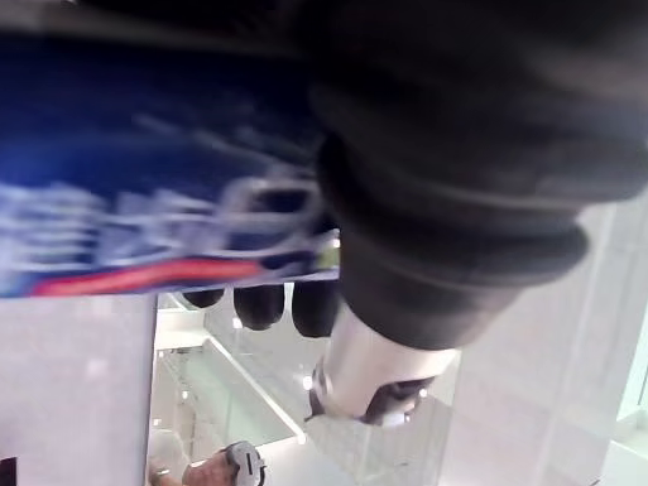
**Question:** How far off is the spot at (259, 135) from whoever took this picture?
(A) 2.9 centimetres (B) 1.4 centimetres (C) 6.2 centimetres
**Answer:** C

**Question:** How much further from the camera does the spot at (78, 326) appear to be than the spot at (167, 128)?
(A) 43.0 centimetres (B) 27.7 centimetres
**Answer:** B

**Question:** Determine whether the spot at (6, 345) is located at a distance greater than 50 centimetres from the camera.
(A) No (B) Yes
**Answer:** A

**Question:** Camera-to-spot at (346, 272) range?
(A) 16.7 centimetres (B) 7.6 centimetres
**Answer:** B

